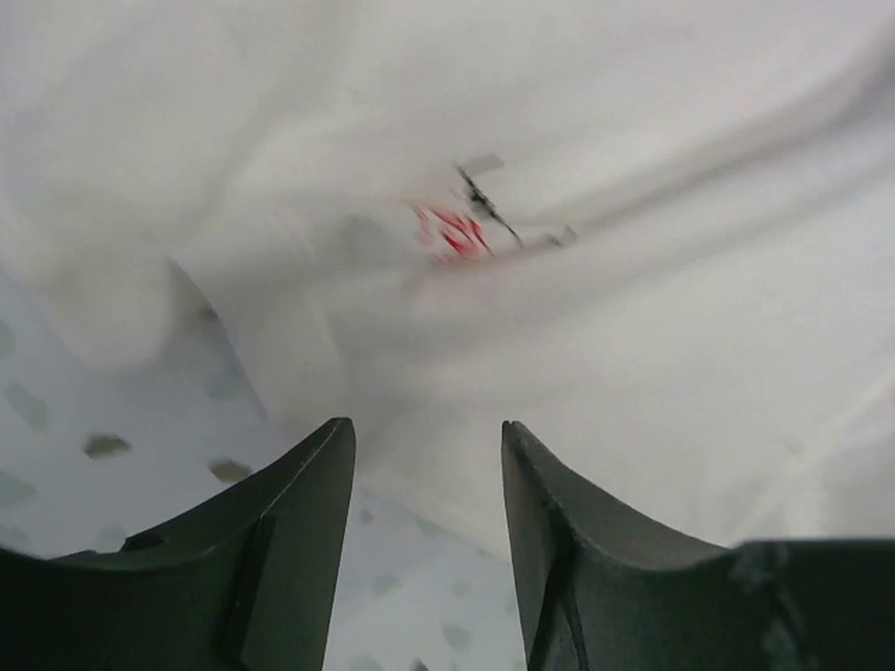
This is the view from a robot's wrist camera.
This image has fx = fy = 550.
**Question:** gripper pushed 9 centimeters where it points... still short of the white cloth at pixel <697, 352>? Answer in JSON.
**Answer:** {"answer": false}

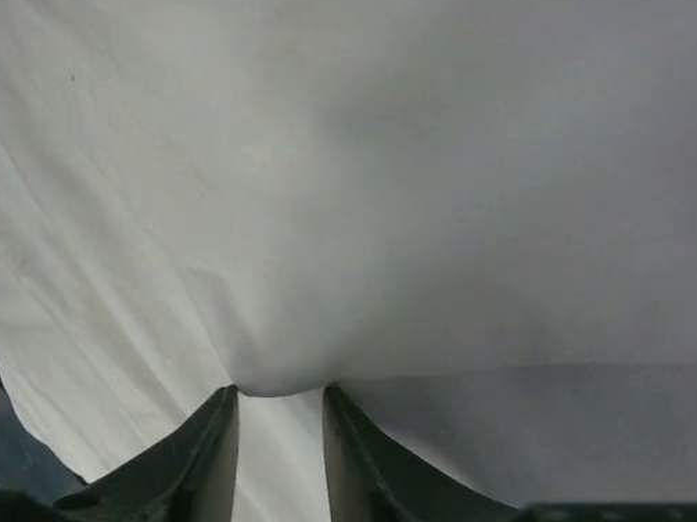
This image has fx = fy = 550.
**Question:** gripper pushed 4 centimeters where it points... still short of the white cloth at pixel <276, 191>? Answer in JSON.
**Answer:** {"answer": false}

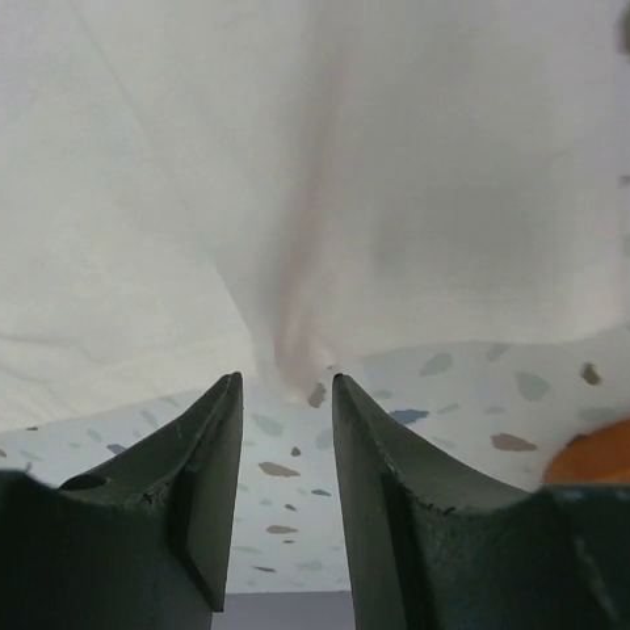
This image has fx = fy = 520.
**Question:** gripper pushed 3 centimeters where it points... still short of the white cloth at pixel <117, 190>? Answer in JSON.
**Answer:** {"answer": true}

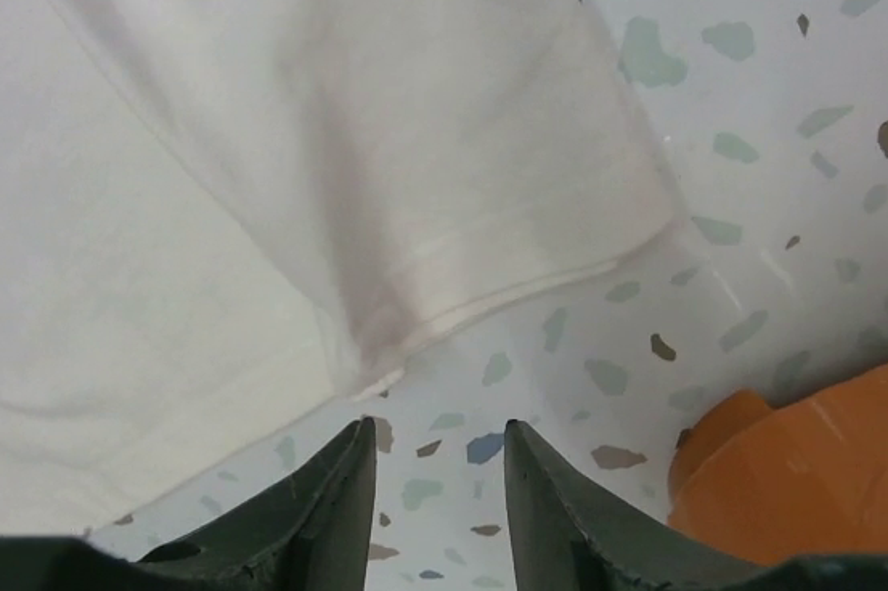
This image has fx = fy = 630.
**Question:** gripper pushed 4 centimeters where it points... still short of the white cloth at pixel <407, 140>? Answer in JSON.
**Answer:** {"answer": true}

